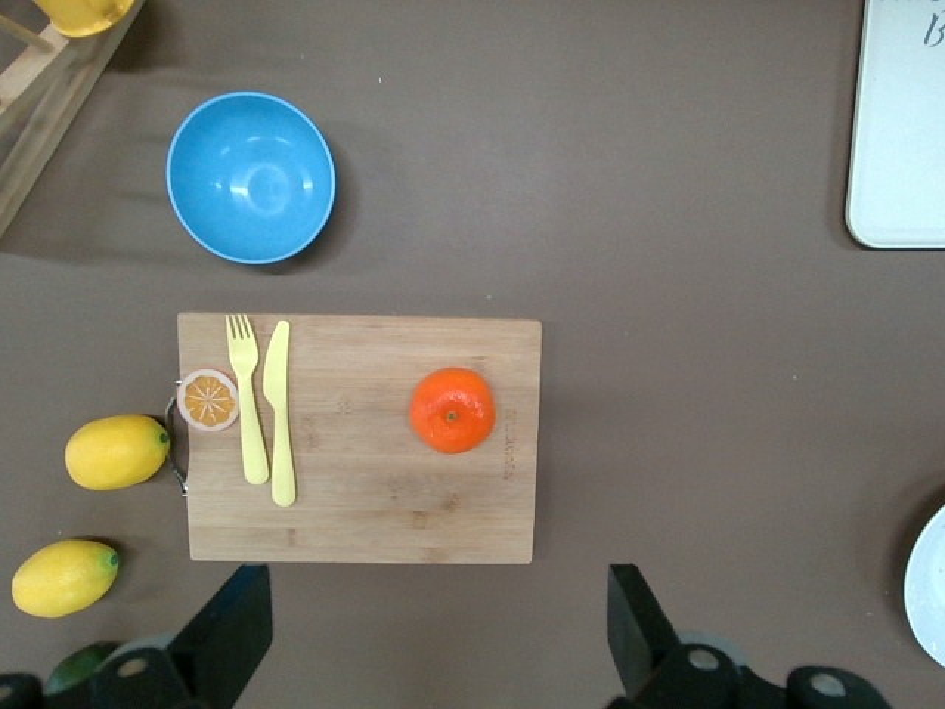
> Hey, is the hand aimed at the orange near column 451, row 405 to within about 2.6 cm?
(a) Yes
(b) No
(a) Yes
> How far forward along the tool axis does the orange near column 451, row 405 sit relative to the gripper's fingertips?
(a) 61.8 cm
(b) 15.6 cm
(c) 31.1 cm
(c) 31.1 cm
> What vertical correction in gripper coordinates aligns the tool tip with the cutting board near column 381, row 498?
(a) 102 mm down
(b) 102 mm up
(a) 102 mm down
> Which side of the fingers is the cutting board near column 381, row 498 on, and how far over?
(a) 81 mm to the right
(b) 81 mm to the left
(b) 81 mm to the left
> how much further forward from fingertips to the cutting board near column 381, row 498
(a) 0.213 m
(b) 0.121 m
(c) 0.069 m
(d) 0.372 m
(d) 0.372 m
